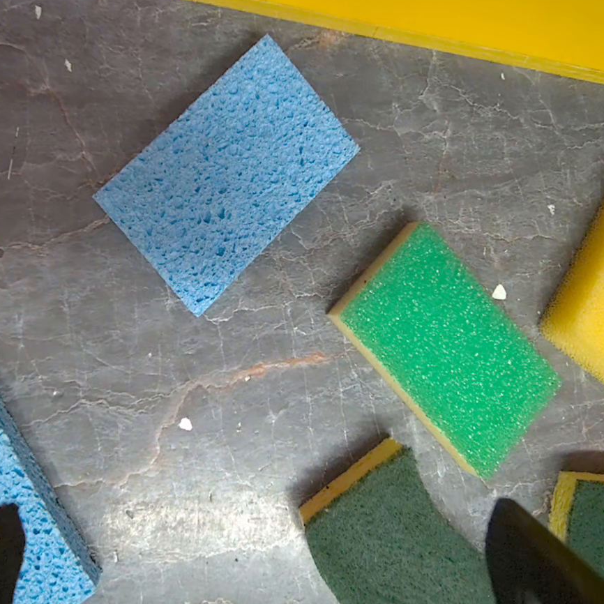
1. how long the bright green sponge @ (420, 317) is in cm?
11.7
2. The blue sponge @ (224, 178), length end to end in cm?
11.8
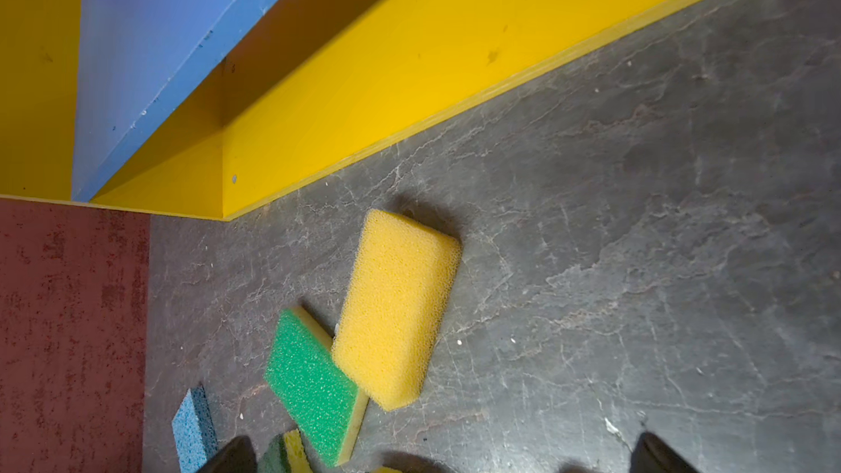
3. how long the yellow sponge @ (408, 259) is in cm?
11.3
